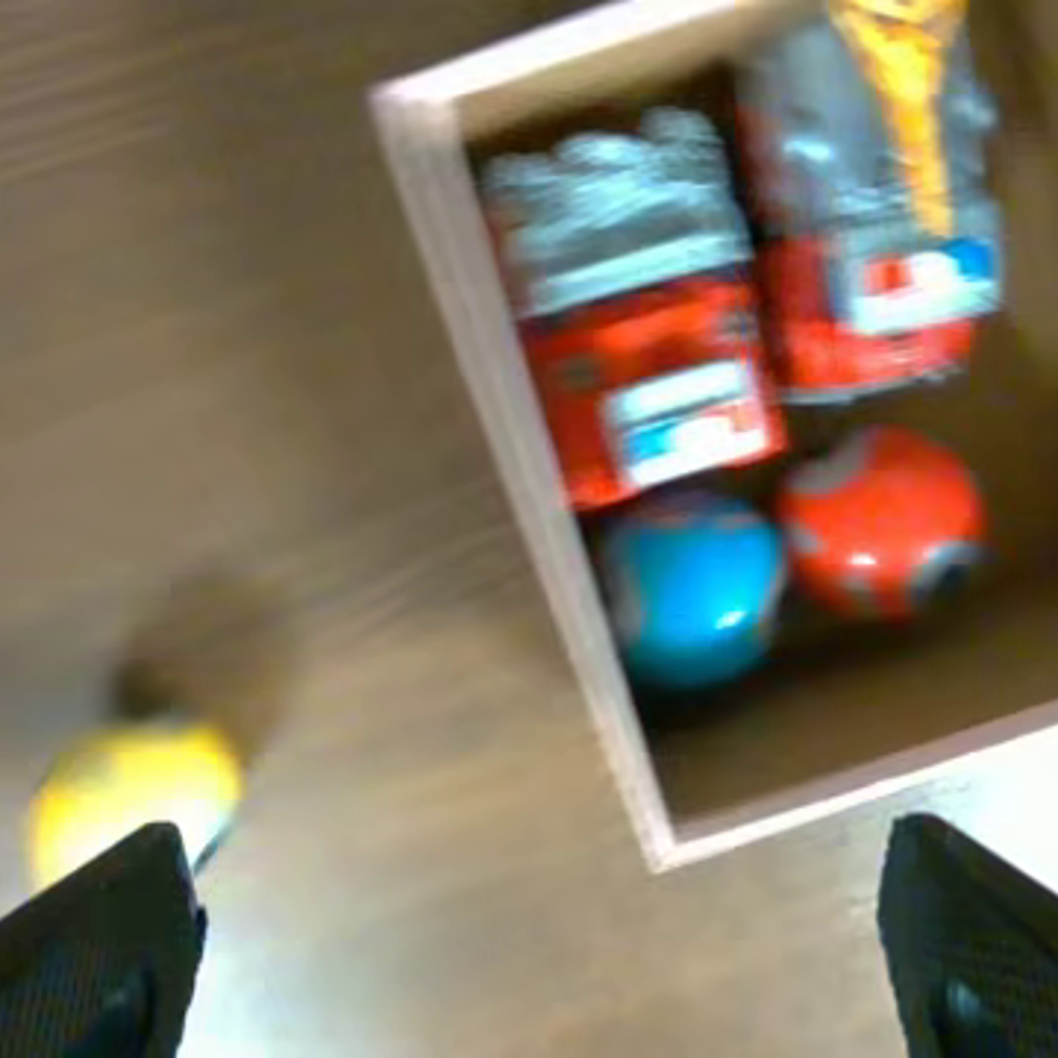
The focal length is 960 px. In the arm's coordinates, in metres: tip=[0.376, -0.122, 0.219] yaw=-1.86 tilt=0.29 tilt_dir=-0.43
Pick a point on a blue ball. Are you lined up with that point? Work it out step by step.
Blue ball: at (695, 559)
Where the gripper would land: (518, 520)
Offset right in the picture ≈ 0.049 m
Offset up in the picture ≈ -0.002 m
Picture right, in the arm's axes = (cos(yaw), sin(yaw)) = (cos(-1.86), sin(-1.86)) = (-0.285, -0.958)
Picture up, in the arm's axes = (-sin(yaw), cos(yaw)) = (0.958, -0.285)
Move = offset right × picture right + offset up × picture up = 0.049 × (-0.285, -0.958) + (-0.002) × (0.958, -0.285) = (-0.016, -0.046) m
Goal = tip + move = (0.376, -0.122) + (-0.016, -0.046) = (0.360, -0.168) m
Distance to move = √((-0.016)² + (-0.046)²) = 0.049 m
Lined up (within 0.02 m)? 0.049 ≥ 0.02, so no
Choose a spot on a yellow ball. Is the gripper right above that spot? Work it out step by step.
Yellow ball: at (145, 774)
Where the gripper would land: (518, 520)
Offset right in the picture ≈ -0.108 m
Offset up in the picture ≈ -0.068 m
Picture right, in the arm's axes = (cos(yaw), sin(yaw)) = (cos(-1.86), sin(-1.86)) = (-0.285, -0.958)
Picture up, in the arm's axes = (-sin(yaw), cos(yaw)) = (0.958, -0.285)
Move = offset right × picture right + offset up × picture up = -0.108 × (-0.285, -0.958) + (-0.068) × (0.958, -0.285) = (-0.034, 0.123) m
Goal = tip + move = (0.376, -0.122) + (-0.034, 0.123) = (0.342, 0.001) m
Distance to move = √((-0.034)² + 0.123²) = 0.128 m
Lined up (within 0.02 m)? 0.128 ≥ 0.02, so no
